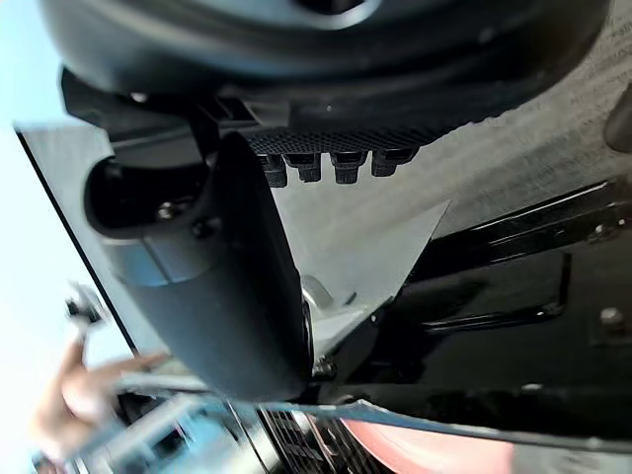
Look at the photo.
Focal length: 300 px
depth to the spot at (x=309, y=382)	9 cm
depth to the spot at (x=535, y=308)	10 cm
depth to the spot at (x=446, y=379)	8 cm
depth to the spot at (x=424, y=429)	8 cm
